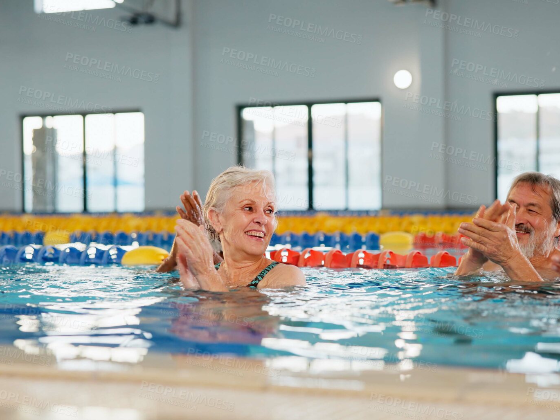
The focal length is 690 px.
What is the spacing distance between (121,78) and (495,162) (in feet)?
27.1

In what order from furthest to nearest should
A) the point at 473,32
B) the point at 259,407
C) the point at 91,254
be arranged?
the point at 473,32
the point at 91,254
the point at 259,407

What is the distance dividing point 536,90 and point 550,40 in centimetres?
94

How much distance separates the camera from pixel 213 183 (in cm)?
325

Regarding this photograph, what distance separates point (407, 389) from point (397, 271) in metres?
3.24

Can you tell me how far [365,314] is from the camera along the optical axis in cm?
266

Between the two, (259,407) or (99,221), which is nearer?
(259,407)

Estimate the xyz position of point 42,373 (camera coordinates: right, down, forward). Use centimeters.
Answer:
(-60, 41, 172)

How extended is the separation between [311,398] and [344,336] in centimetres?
70

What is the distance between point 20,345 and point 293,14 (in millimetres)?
13171

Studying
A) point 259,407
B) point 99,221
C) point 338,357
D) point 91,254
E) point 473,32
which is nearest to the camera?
point 259,407

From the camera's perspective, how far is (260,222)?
3066 mm

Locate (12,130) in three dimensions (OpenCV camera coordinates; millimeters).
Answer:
(-6235, -1852, 15953)

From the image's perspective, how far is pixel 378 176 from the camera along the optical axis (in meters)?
14.5

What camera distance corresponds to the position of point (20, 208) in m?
16.0

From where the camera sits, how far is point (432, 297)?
10.1 ft

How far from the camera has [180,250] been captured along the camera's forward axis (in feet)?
9.78

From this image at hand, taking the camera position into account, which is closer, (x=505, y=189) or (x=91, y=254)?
(x=91, y=254)

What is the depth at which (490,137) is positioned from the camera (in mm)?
13457

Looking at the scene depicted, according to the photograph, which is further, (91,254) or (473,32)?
(473,32)

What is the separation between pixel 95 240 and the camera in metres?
8.84

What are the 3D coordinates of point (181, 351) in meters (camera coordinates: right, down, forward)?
(-0.29, 0.41, 2.00)

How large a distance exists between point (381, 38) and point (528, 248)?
431 inches
